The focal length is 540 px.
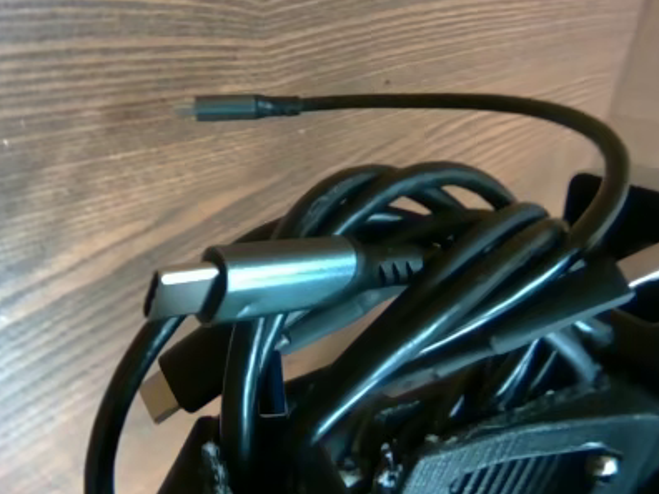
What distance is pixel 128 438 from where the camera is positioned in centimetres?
27.5

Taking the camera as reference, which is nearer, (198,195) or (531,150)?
(198,195)

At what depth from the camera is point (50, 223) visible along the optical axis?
0.20 metres

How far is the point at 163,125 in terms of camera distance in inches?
8.95

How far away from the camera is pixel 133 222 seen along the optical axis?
0.761 ft

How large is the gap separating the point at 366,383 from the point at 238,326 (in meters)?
0.02

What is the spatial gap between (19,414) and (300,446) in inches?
7.64

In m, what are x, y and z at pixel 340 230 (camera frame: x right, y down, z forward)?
(0.002, -0.003, 0.105)

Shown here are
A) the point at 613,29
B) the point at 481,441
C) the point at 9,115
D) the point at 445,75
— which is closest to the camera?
the point at 481,441

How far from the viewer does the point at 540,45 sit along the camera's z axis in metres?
0.51

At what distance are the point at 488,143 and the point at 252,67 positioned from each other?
0.30 metres

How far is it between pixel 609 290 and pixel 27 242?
19.0 cm

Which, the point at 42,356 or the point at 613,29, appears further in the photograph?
the point at 613,29

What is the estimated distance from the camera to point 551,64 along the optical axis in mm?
552

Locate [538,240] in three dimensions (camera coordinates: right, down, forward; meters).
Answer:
(0.040, -0.001, 0.110)

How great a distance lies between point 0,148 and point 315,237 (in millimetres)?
137

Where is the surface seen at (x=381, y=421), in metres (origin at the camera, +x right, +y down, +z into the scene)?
(0.014, 0.047, 0.146)

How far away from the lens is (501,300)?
10.5 cm

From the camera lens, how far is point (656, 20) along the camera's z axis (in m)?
0.72

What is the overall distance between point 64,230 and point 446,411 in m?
0.16

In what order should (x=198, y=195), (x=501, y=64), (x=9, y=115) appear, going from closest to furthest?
1. (x=9, y=115)
2. (x=198, y=195)
3. (x=501, y=64)

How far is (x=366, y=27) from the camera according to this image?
0.31m

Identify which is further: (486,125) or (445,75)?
(486,125)
